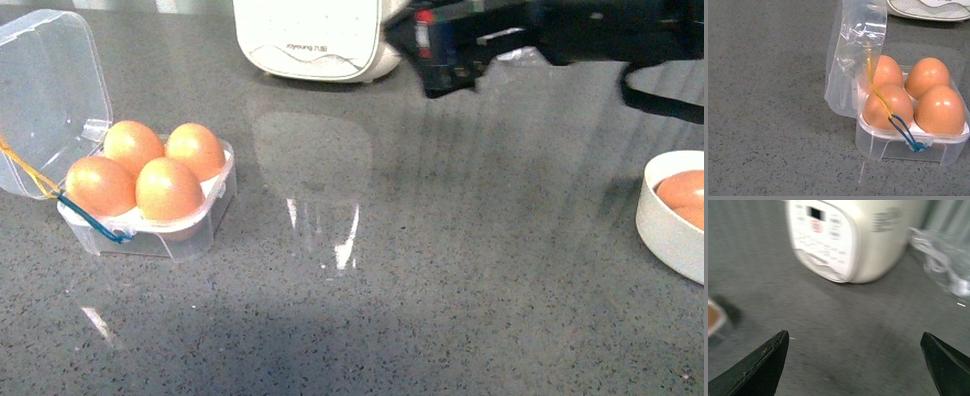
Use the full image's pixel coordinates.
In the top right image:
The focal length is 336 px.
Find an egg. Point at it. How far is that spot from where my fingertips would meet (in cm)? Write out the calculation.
Where the fingertips would meet: at (841, 131), depth ≈ 10.2 cm
Egg: at (940, 109), depth ≈ 27.4 cm
Forward = object depth − fingertip depth = 27.4 − 10.2 = 17.2 cm
Right of the fingertips ≈ 9.6 cm
Down from the fingertips ≈ 1.8 cm
Distance = √(forward² + right² + down²) = √(17.2² + 9.6² + 1.8²) = 19.8 cm
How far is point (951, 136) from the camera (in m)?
0.276
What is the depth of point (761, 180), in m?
0.272
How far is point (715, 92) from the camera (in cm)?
36.6
